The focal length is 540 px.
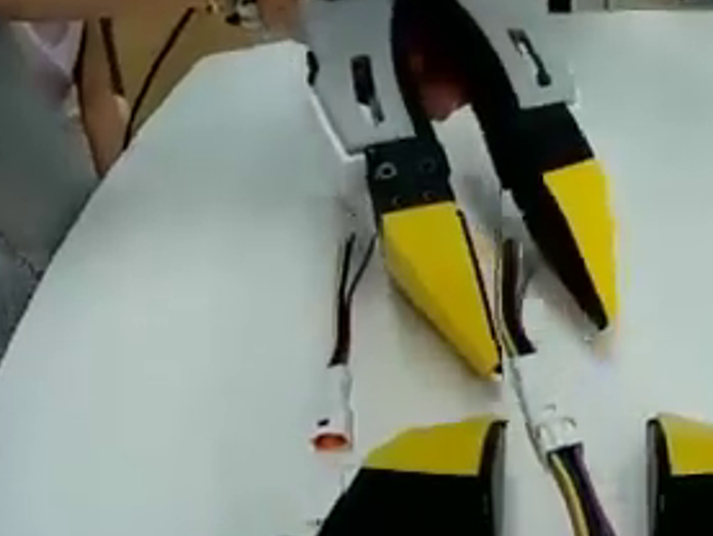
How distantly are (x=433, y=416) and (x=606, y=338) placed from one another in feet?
0.196

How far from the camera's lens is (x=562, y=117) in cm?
15.6

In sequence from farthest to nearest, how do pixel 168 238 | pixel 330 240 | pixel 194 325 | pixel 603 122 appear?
pixel 603 122
pixel 168 238
pixel 330 240
pixel 194 325

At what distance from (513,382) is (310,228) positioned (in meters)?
0.120

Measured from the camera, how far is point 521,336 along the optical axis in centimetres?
16.4

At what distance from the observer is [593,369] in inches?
5.86

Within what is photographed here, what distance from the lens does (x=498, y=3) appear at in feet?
0.545

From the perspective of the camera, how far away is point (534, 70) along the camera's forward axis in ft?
0.525

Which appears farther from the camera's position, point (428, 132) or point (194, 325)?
point (194, 325)

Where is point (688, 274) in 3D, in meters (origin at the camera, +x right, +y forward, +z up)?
(0.118, 0.170, -0.005)

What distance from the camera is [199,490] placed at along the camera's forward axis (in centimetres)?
14.3

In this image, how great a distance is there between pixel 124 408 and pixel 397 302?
105 mm

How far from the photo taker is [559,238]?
0.154 meters

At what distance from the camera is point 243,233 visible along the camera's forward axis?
0.247 meters

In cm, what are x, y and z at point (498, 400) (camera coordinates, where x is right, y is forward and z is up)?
(3.8, 14.9, -3.8)

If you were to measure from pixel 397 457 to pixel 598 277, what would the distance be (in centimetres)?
8.2

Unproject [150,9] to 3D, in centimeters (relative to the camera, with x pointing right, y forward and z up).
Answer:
(-12.2, 25.6, 12.6)

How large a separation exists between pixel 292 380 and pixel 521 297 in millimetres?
82

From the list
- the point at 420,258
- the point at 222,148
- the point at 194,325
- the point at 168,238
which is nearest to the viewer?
the point at 420,258

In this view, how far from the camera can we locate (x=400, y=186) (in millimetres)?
152

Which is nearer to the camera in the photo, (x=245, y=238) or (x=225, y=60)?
(x=245, y=238)

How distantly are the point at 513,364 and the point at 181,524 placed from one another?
10.9 cm

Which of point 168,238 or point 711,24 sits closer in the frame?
point 168,238
